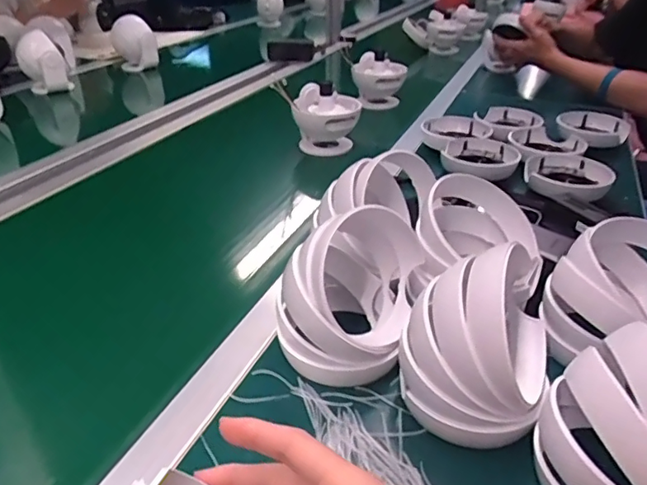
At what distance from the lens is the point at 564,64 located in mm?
1355

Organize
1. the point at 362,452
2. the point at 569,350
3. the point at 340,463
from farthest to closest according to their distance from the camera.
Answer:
the point at 569,350, the point at 362,452, the point at 340,463

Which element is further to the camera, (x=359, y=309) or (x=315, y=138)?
(x=315, y=138)

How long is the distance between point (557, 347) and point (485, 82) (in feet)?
4.340

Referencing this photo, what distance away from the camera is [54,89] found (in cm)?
127.7

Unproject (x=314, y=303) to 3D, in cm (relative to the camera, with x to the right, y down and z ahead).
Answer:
(-0.7, 4.8, 41.9)

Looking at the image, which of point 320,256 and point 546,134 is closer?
point 320,256

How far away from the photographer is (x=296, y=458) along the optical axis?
23.6 centimetres

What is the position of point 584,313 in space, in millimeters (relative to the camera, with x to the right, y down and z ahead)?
(213, 57, 438)

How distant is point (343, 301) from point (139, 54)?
1212mm

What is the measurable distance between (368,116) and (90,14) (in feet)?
3.575

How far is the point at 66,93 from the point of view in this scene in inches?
51.09

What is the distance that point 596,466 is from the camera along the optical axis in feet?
1.048

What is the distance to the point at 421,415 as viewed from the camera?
0.408 m

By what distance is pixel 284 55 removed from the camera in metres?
1.609

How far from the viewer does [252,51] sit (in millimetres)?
2343

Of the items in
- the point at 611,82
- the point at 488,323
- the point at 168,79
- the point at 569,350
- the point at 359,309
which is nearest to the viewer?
the point at 488,323

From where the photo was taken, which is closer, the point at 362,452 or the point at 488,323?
the point at 488,323

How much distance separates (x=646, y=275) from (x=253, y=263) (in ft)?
2.192

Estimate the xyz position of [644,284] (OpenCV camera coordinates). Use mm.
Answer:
(306, 41, 513)

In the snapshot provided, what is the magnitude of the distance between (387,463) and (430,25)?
1.662 meters

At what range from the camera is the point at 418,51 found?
5.827 feet

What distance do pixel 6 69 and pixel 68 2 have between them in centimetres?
47.4
